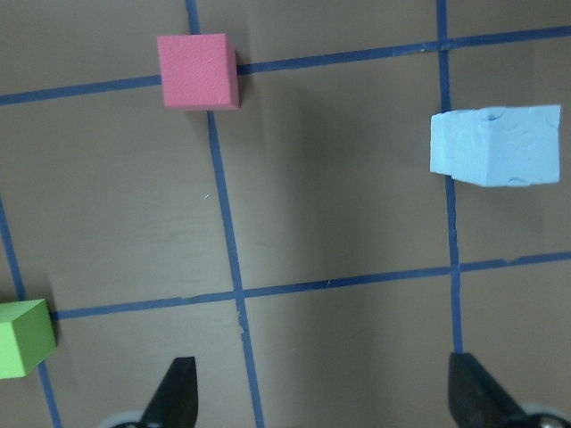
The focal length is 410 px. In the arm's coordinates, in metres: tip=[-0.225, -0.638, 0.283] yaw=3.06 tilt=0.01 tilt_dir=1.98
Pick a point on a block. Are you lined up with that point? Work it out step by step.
Block: at (491, 146)
Going straight down, the gripper lands at: (299, 235)
Offset right in the picture: about 0.145 m
Offset up in the picture: about 0.087 m
Picture right, in the arm's axes = (cos(yaw), sin(yaw)) = (cos(3.06), sin(3.06)) = (-0.997, 0.082)
Picture up, in the arm's axes = (-sin(yaw), cos(yaw)) = (-0.082, -0.997)
Move = offset right * picture right + offset up * picture up = 0.145 * (-0.997, 0.082) + 0.087 * (-0.082, -0.997) = (-0.152, -0.075) m
Target = tip + move = (-0.225, -0.638) + (-0.152, -0.075) = (-0.377, -0.713) m
Distance to move = sqrt((-0.152)^2 + (-0.075)^2) = 0.169 m
Lined up (within 0.02 m)? 0.169 >= 0.02, so no
